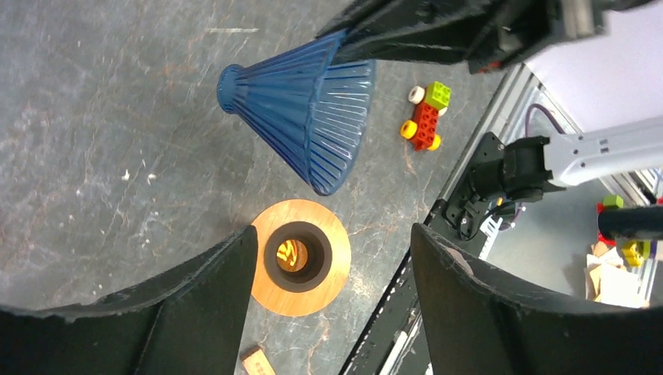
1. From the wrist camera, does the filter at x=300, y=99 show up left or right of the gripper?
left
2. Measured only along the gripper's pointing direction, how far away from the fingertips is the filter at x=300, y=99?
53 millimetres
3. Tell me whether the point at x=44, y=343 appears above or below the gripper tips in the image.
below
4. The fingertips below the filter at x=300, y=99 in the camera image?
yes
